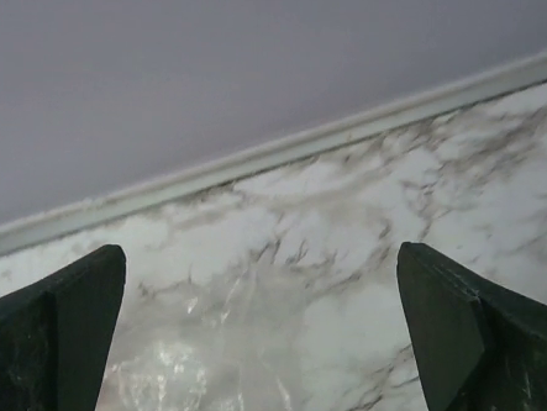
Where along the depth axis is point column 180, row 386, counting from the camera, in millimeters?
439mm
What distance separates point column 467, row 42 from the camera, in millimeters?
441mm
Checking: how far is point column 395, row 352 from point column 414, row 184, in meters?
0.152m
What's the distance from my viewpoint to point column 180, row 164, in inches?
20.8in
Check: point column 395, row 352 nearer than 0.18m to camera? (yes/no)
no
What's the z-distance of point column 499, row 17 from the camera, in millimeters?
419mm
